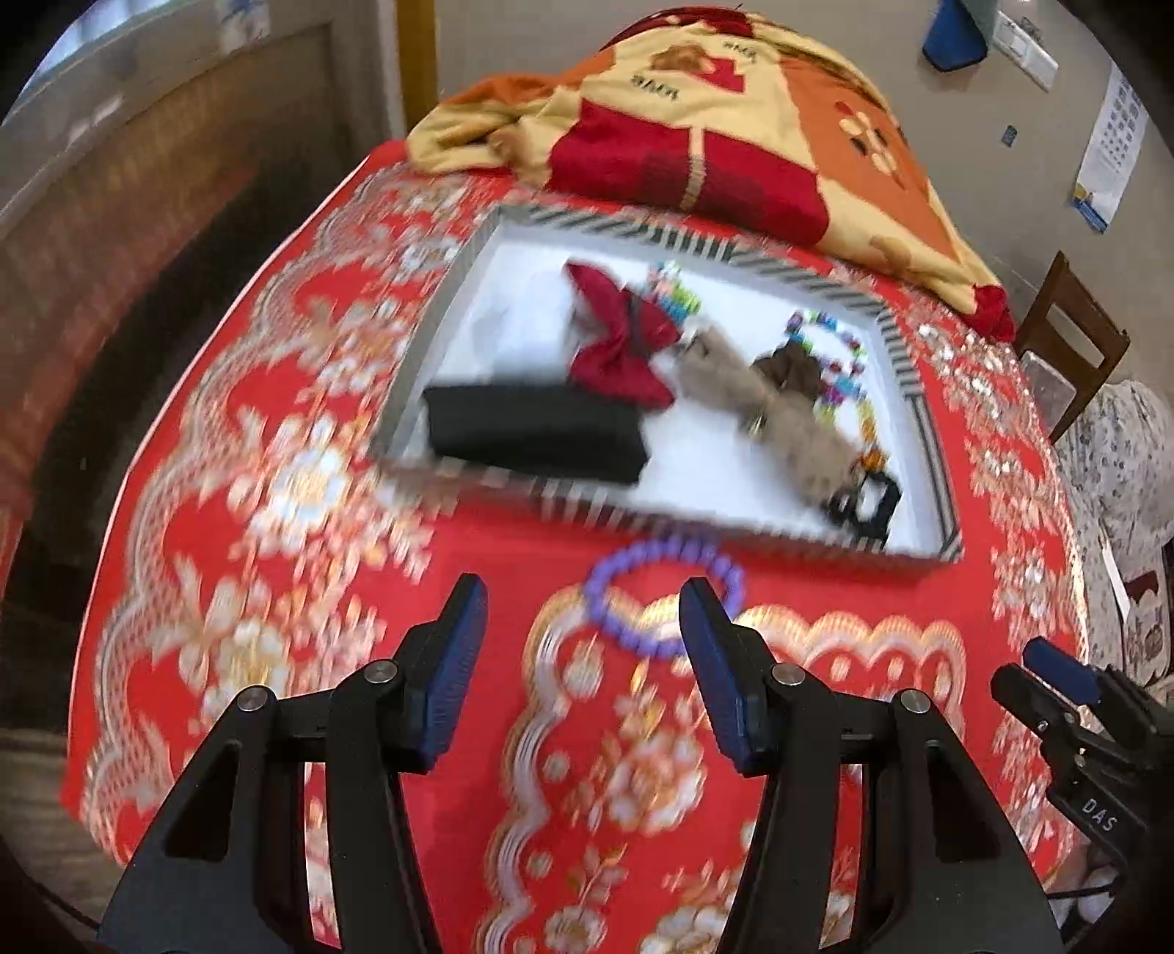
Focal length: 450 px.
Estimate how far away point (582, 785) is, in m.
0.166
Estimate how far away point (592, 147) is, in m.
0.344
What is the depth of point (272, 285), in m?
0.285
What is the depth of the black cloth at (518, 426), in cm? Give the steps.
Actual span: about 10.3 cm
Edges: (428, 418), (642, 438)
Span in pixels = sqrt((642 - 428)^2 + (438 - 418)^2) = 215 px
Distance from the camera = focal length * actual span / span in pixels = 450 * 10.3 / 215 = 21.6 cm
